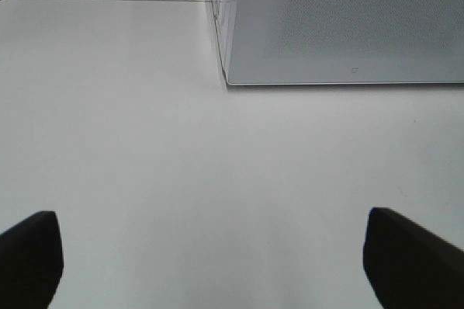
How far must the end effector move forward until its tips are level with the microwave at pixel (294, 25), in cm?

38.2 cm.

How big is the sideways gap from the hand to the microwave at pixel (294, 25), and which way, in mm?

Right by 103 mm.

